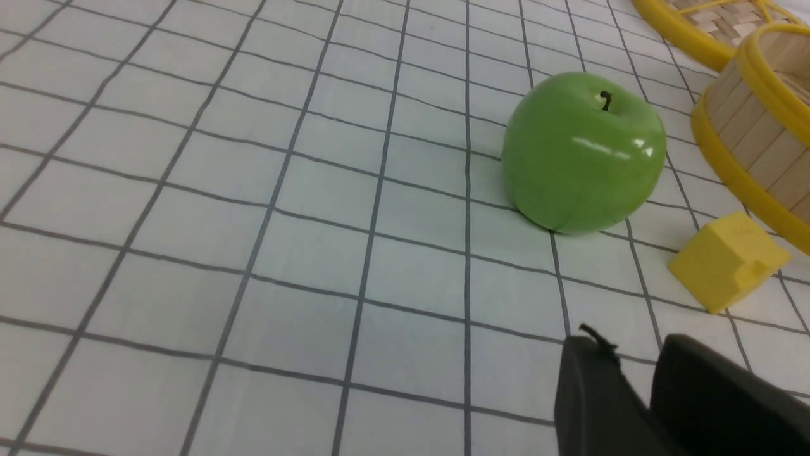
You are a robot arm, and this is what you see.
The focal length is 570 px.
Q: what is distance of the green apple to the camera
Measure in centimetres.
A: roughly 26.3 cm
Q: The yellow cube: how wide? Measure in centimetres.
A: roughly 4.8 cm
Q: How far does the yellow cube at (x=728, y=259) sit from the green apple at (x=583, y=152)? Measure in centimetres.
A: roughly 9.6 cm
